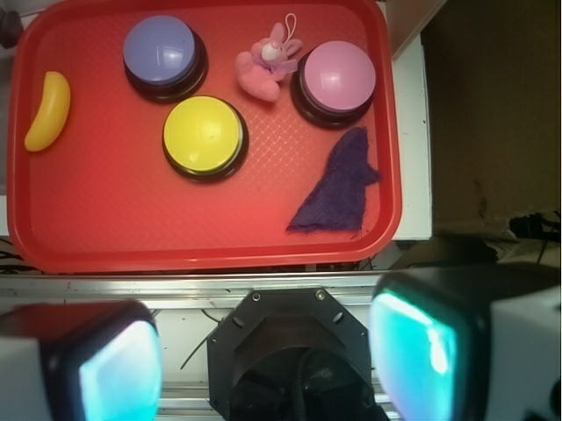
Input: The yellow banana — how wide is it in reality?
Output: About 3.0 cm across.
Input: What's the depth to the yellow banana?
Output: Somewhere near 27.5 cm.
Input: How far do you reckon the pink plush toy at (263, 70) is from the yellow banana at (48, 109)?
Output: That's roughly 22.0 cm.
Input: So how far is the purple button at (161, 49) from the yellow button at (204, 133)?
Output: 9.6 cm
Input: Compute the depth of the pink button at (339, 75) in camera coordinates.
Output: The depth is 26.9 cm.
